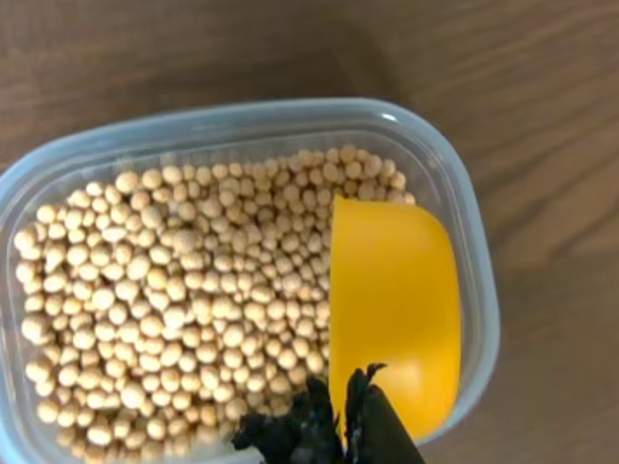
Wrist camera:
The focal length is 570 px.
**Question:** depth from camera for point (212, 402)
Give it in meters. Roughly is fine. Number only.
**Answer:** 0.19

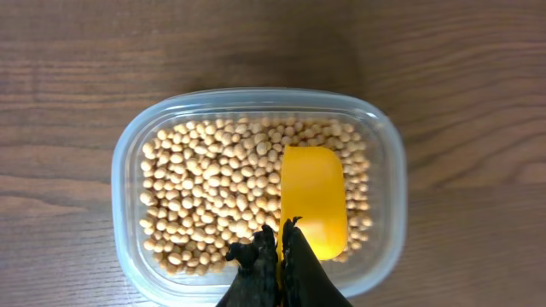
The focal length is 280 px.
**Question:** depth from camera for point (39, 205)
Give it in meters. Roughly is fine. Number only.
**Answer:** 0.21

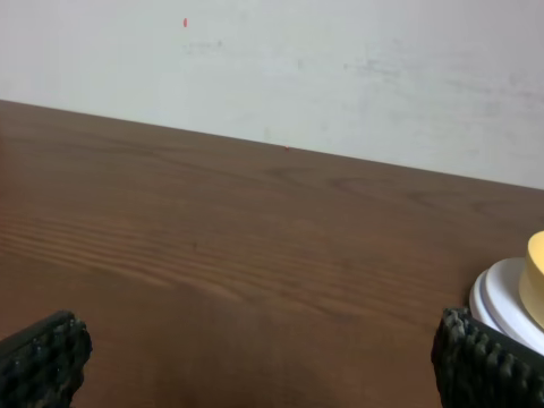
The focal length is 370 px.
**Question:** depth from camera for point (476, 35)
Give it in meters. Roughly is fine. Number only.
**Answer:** 0.51

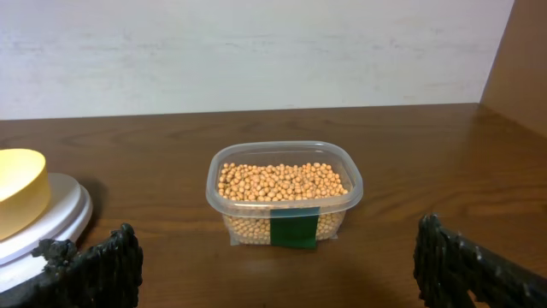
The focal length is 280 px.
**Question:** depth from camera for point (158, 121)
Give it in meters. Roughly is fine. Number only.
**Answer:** 0.58

